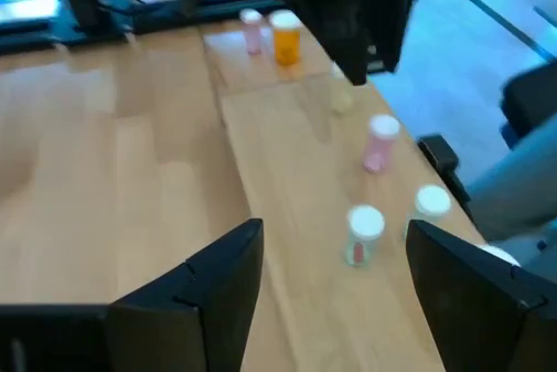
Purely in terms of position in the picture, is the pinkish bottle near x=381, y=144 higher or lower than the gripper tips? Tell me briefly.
The pinkish bottle near x=381, y=144 is higher in the picture.
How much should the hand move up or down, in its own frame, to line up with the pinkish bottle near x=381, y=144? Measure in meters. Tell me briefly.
It's 0.030 meters down in the gripper's frame.
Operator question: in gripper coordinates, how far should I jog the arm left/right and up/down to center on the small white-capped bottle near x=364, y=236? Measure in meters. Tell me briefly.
Go 0.035 meters right and 0.076 meters down.
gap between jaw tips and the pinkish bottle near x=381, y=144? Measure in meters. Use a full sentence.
The gap from the gripper tips to the pinkish bottle near x=381, y=144 is around 0.241 meters.
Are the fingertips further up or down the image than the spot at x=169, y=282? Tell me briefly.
In the image, the fingertips appear further up.
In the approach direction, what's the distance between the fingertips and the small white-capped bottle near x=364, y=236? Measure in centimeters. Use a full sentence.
To be level with the small white-capped bottle near x=364, y=236, the gripper must still advance 13.6 centimeters.
